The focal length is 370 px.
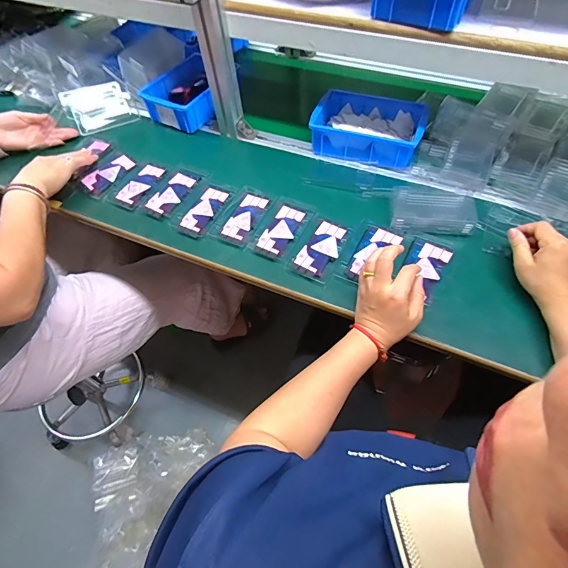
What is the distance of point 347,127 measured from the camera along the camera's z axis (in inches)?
28.72

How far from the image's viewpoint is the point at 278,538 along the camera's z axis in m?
0.164

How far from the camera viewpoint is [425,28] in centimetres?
52.0

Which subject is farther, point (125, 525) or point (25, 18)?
point (25, 18)

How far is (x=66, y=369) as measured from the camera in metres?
0.727

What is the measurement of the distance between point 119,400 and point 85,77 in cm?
95.1

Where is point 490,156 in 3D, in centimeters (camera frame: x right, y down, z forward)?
(36.8, -22.8, 65.9)

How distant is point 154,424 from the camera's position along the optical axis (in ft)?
3.945

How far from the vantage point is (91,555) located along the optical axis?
3.961ft

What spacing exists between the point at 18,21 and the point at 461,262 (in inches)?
50.96

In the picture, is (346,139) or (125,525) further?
(125,525)

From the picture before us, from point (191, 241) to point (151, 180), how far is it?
0.176 metres

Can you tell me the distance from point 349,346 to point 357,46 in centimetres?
46.8

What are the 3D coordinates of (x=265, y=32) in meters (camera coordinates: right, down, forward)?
(-0.031, -0.422, 0.621)

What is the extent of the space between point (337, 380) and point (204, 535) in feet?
1.022

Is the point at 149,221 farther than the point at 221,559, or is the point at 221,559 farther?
the point at 149,221

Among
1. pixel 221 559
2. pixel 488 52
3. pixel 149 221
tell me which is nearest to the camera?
pixel 221 559

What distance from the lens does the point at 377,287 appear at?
1.575 feet

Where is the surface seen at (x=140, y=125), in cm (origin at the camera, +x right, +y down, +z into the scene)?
(-31.5, -34.8, 81.0)

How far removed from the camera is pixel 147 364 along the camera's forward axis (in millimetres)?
1200

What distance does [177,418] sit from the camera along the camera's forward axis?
4.001 feet

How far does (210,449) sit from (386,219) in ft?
2.640

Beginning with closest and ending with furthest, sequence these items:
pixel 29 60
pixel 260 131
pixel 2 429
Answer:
pixel 260 131 → pixel 29 60 → pixel 2 429
